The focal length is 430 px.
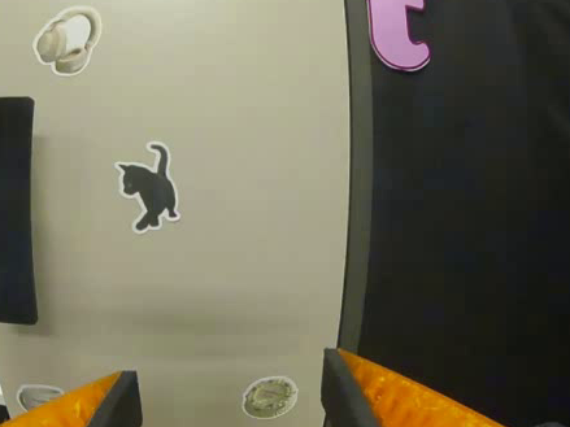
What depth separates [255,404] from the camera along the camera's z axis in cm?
26.9

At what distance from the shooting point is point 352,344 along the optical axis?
0.931ft

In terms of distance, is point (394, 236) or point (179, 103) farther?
point (394, 236)

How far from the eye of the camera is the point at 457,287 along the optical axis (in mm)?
856

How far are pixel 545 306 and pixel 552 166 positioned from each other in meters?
0.365

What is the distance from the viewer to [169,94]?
0.227m

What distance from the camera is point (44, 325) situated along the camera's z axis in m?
0.223

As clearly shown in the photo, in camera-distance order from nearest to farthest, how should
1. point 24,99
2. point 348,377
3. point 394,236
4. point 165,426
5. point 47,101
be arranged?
point 348,377 → point 24,99 → point 47,101 → point 165,426 → point 394,236

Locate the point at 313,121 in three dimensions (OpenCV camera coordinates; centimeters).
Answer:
(1.9, -6.5, 25.3)

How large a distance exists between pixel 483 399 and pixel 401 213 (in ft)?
2.142

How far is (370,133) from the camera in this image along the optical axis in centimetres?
26.8

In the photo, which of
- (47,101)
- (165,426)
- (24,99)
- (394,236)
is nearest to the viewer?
(24,99)

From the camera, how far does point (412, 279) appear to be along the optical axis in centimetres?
82.8

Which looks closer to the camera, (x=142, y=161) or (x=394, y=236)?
(x=142, y=161)

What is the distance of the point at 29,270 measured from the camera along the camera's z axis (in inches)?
7.47

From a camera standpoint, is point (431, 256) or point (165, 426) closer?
point (165, 426)

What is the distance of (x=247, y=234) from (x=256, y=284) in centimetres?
3.7

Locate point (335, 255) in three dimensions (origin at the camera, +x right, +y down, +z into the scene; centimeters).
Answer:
(3.4, 3.1, 26.9)

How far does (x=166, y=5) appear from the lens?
0.722 feet

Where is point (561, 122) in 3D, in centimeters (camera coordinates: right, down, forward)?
(65.7, -22.0, 78.8)

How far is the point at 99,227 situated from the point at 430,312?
31.28 inches

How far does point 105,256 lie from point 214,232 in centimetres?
6.8

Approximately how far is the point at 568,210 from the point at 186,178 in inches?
35.44
